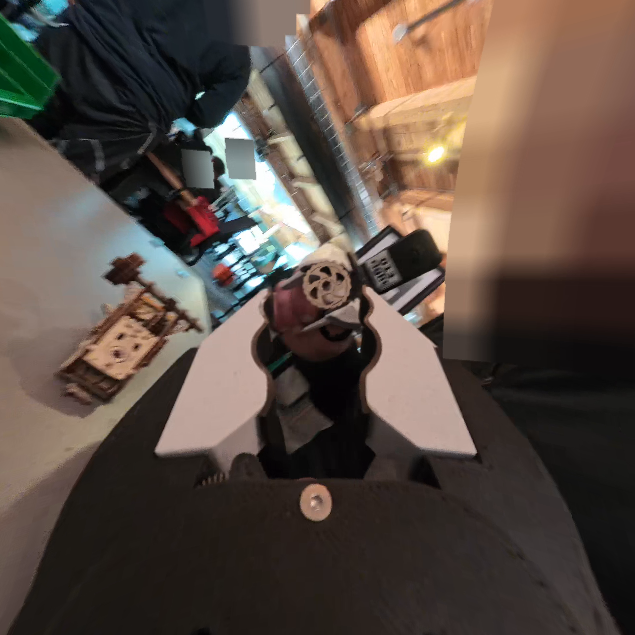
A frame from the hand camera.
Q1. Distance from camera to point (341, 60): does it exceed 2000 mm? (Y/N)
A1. Y.

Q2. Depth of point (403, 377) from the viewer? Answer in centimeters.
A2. About 8 cm.

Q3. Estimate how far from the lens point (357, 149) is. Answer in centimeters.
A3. About 420 cm.

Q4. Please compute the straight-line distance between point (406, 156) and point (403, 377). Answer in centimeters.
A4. About 459 cm.

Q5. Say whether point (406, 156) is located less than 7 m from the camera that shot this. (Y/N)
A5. Y.

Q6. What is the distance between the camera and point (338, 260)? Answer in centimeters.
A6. About 22 cm.

